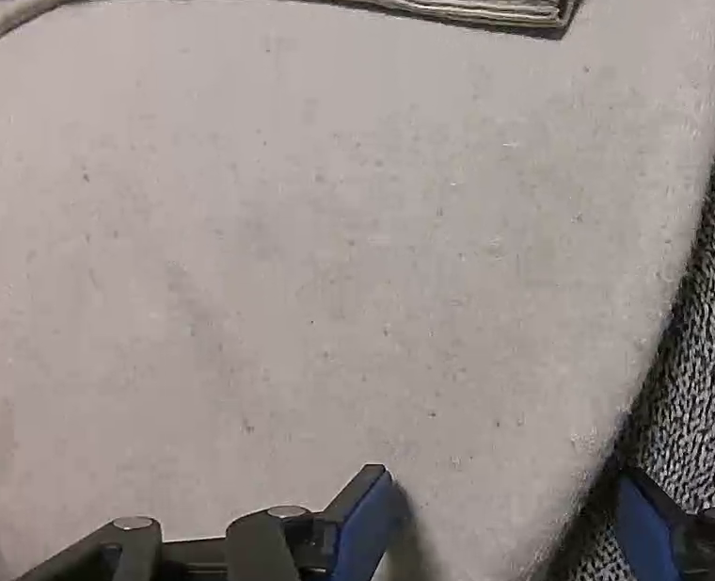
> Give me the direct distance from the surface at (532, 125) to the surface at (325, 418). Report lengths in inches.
3.6
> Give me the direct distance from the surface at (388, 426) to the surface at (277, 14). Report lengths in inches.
6.1
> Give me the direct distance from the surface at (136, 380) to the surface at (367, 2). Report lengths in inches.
5.6
